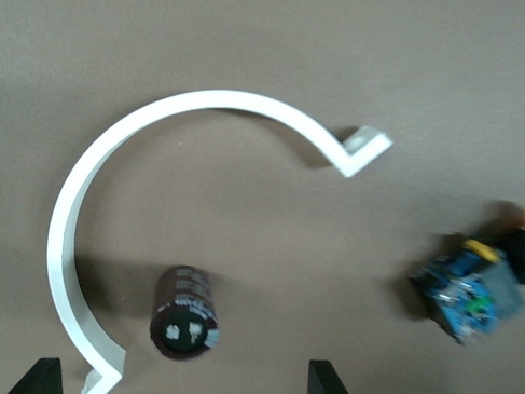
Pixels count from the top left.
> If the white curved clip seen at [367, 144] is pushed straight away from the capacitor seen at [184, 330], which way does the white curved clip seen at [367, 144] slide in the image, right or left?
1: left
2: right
2
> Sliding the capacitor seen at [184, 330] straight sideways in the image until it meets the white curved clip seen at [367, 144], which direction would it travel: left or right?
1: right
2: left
1
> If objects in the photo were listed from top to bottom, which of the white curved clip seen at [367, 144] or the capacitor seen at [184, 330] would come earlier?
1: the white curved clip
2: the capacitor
1
